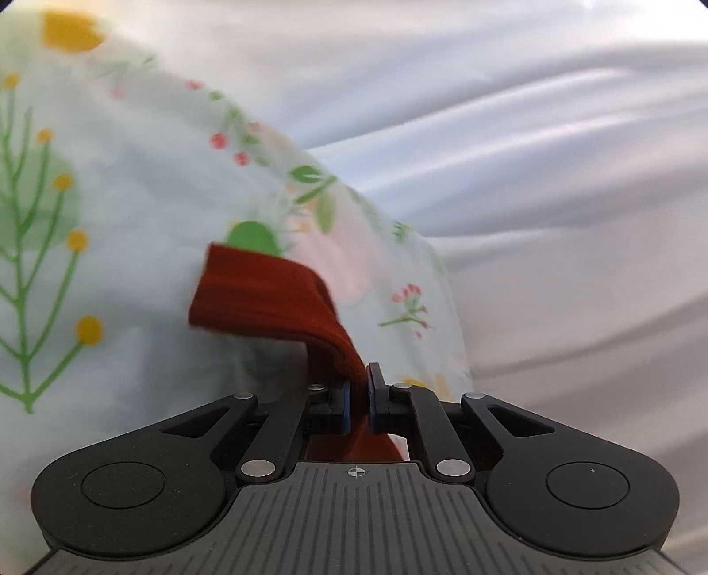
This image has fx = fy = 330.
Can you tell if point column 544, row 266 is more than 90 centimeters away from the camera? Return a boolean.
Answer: false
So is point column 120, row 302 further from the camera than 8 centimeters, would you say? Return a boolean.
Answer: true
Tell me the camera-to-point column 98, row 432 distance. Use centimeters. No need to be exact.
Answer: Maybe 10 centimeters.
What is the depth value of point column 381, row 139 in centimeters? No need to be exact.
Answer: Maybe 40 centimeters.
